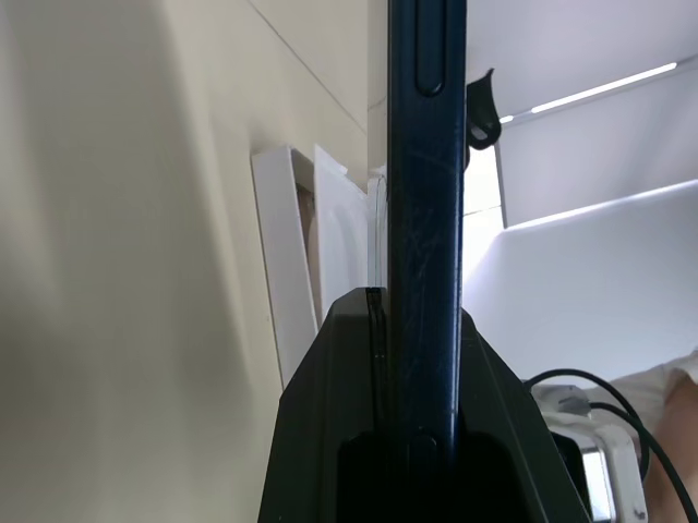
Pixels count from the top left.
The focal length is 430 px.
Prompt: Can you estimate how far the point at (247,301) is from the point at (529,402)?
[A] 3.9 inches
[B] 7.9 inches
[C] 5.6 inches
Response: C

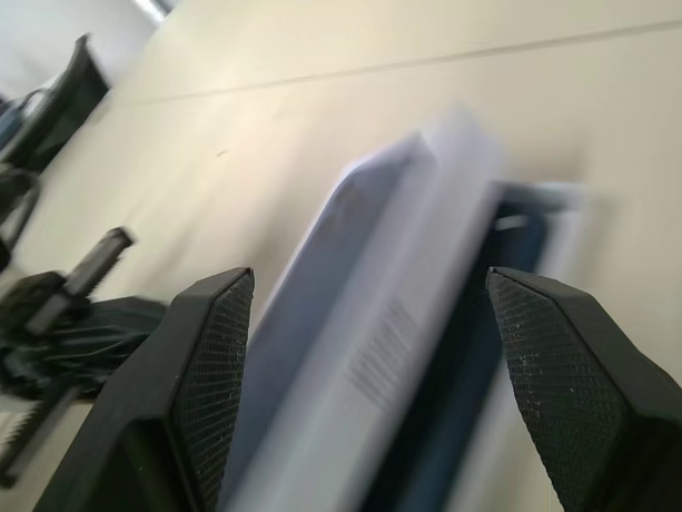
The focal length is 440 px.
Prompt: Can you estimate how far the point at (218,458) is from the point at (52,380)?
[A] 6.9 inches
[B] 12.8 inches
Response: A

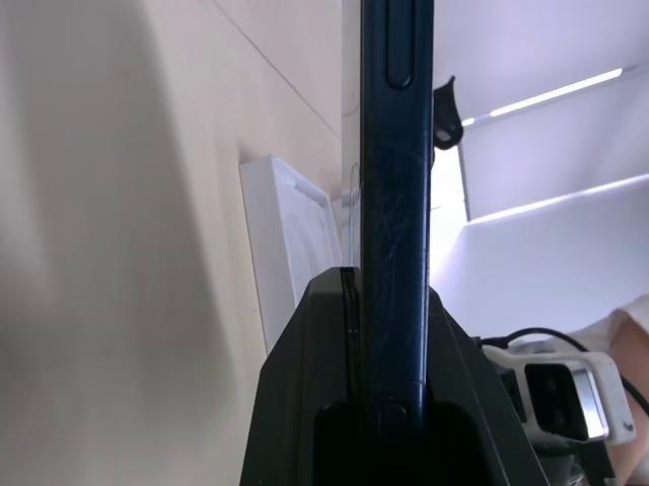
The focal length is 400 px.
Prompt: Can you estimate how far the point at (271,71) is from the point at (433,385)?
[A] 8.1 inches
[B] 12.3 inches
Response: B

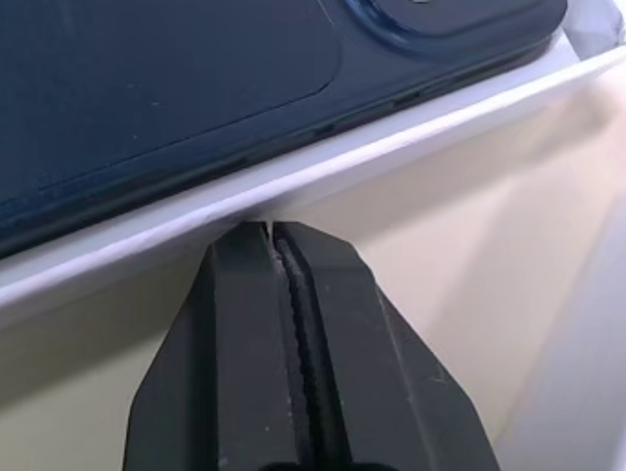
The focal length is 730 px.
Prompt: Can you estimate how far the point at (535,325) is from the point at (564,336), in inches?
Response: 0.2 inches

